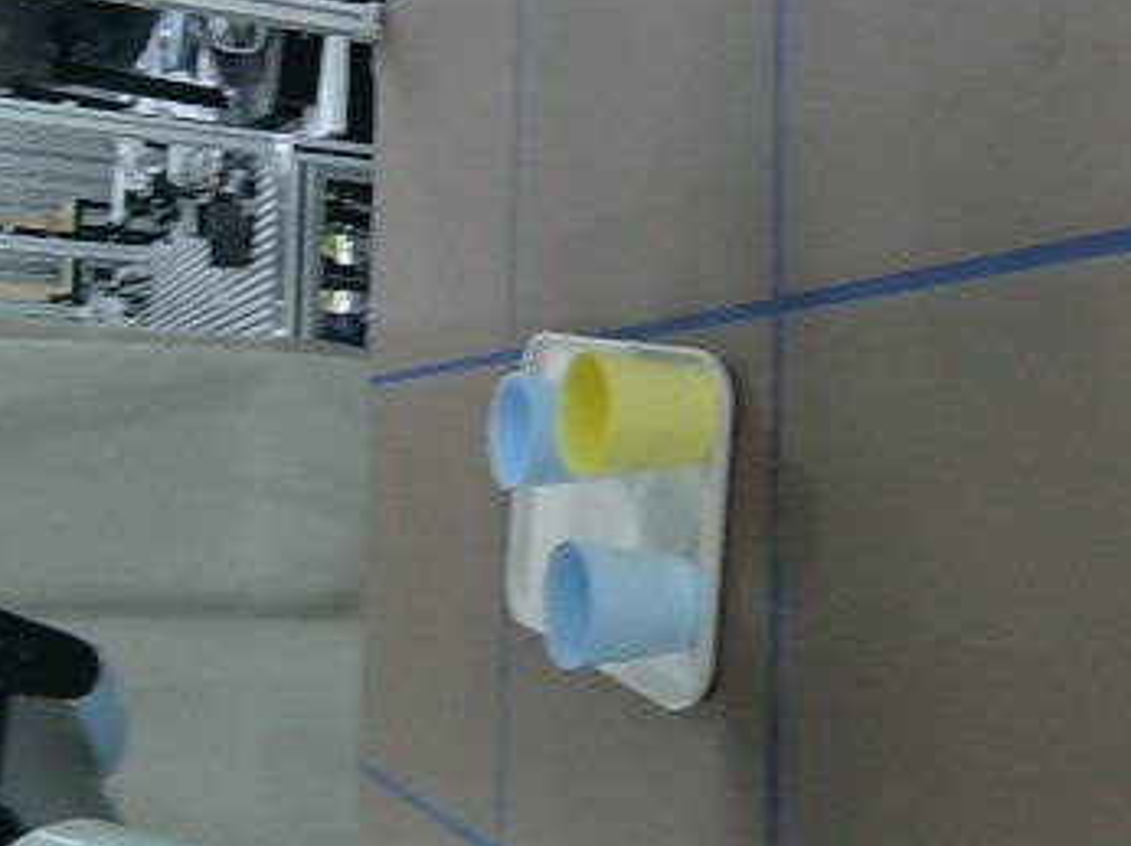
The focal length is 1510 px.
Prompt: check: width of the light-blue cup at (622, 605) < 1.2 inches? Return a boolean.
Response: False

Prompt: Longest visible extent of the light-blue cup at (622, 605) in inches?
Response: 3.7 inches

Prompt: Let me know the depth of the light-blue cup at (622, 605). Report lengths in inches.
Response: 34.1 inches

